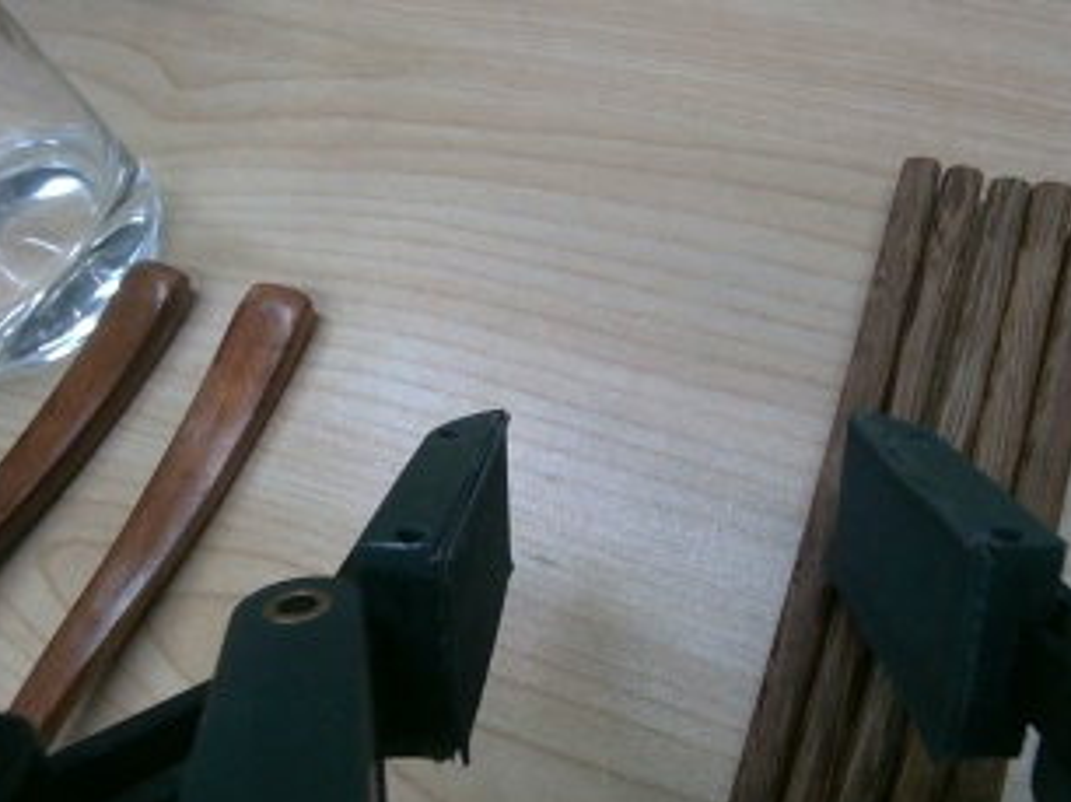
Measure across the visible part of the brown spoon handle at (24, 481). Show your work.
True span ≈ 1.2 cm
Edges: (2, 465), (49, 501)
Span in pixels = √((49 − 2)² + (501 − 465)²) = 59 px
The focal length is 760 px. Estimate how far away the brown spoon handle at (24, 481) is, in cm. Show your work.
Distance = focal length × true span ÷ span in pixels = 760 × 1.2 ÷ 59 = 15.5 cm
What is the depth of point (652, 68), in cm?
17.4
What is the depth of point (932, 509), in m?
0.074
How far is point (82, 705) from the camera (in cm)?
13.2
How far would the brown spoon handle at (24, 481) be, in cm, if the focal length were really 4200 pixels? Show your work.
Distance = focal length × true span ÷ span in pixels = 4200 × 1.2 ÷ 59 = 85.4 cm
